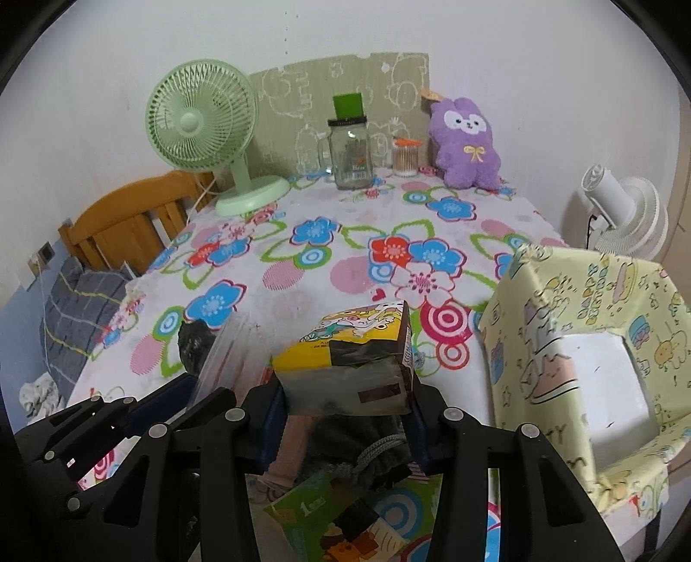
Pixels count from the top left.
Which has the larger depth value, the spot at (431, 281) or the spot at (137, 231)?
1) the spot at (431, 281)
2) the spot at (137, 231)
2
Next: the spot at (432, 237) or the spot at (163, 346), which is closer to the camera?
1) the spot at (432, 237)
2) the spot at (163, 346)
2
i need the depth for the spot at (305, 157)
1) 212.5 centimetres
2) 110.2 centimetres
3) 57.2 centimetres
3
Which one is less deep in the scene, the spot at (179, 205) or the spot at (319, 407)?
1) the spot at (319, 407)
2) the spot at (179, 205)
1
